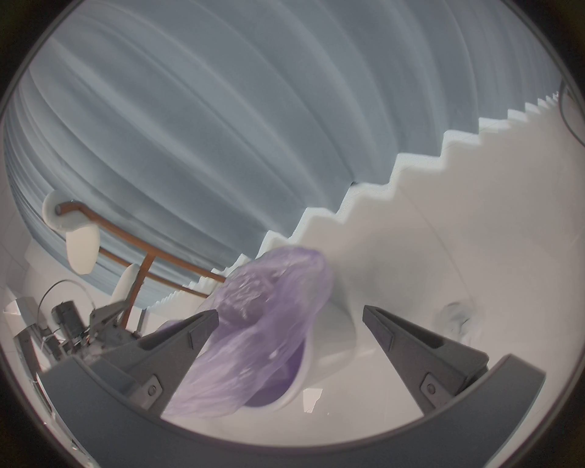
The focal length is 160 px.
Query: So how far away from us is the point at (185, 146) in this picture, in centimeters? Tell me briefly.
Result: Close to 31.2 centimetres.
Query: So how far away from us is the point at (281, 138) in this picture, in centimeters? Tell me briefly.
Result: It's about 31.8 centimetres away.
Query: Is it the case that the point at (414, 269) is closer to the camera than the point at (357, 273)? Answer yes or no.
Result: yes
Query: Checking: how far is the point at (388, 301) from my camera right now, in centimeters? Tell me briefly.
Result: 30.2 centimetres or so.
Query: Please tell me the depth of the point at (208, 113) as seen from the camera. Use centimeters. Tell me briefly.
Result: Maybe 32.2 centimetres.
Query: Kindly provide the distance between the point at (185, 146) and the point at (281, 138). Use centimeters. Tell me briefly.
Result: Approximately 23.8 centimetres.
